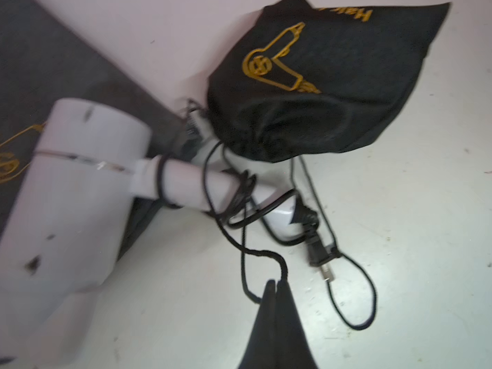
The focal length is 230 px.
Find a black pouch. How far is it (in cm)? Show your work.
Location: (312, 83)
Endpoints: (214, 71), (414, 86)
Apparent span = √((414 − 214)² + (86 − 71)²) = 201 px
Actual span ≈ 18.3 cm
Depth = focal length × actual span ÷ apparent span = 230 × 18.3 ÷ 201 = 20.9 cm
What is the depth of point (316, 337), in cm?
21.5
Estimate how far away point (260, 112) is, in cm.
19.2
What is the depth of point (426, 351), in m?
0.228
